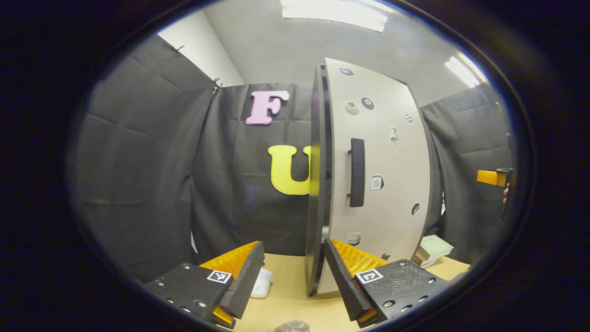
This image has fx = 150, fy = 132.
### The spot at pixel (x=279, y=87) — depth? (Unit: cm) Digits only.
105.4

### From this vantage point, how far off is the spot at pixel (x=294, y=157)? (Unit: cm) Digits only.
85.9

### Checking: how far is the spot at pixel (x=246, y=163) from the spot at pixel (x=279, y=87)? (Unit: cm) Digits only.
76.4

